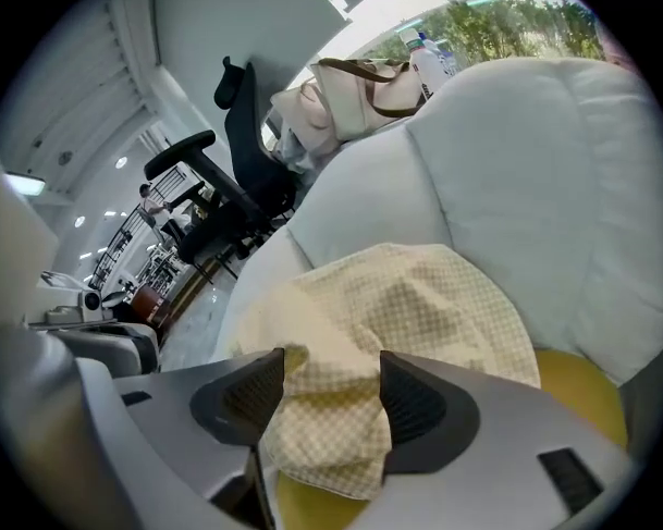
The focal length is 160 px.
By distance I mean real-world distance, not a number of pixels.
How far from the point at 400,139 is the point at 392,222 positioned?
0.142 metres

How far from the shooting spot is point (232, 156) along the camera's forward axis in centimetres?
79.3

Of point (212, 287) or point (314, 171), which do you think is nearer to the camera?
point (314, 171)

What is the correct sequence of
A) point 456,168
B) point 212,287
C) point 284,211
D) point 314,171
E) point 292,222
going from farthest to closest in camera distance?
point 212,287, point 284,211, point 314,171, point 292,222, point 456,168

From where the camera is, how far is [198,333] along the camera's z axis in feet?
4.997

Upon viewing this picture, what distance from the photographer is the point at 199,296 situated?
1.967 meters

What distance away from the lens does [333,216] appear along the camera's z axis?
22.3cm

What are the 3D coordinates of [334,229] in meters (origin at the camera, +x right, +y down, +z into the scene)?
(0.005, -0.049, 0.219)

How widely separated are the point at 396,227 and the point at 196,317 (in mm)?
2521

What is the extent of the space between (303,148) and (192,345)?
2301mm

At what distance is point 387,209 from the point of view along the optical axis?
19.0cm

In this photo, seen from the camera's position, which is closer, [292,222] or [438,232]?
[438,232]

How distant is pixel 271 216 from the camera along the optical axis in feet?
2.338

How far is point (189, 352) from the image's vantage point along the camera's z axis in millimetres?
1429

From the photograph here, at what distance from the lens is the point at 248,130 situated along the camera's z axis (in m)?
0.559

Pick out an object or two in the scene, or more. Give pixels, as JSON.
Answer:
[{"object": "cloth", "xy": [412, 307]}]

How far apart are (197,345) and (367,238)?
86.76 inches

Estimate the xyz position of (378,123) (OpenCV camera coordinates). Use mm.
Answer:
(121, -365, 342)
